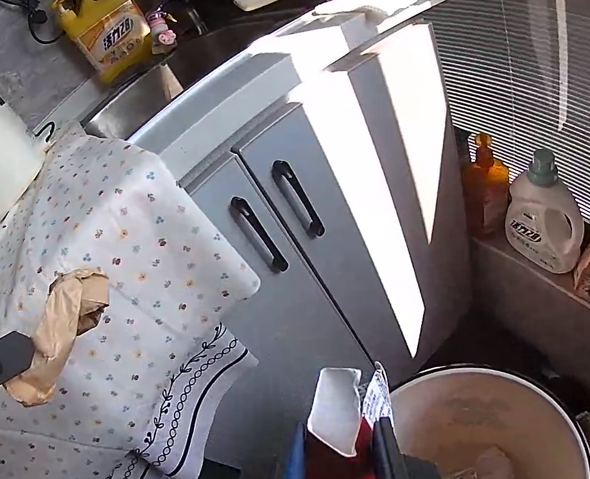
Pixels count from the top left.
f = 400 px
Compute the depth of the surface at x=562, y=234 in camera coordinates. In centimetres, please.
59.2 cm.

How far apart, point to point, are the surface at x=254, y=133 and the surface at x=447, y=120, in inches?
13.2 in.

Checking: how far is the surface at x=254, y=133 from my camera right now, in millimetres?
400 mm.

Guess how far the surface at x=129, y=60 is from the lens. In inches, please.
27.4 in.

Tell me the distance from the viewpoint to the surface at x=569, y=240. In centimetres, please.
58.7 cm.

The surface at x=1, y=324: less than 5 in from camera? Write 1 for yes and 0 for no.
0

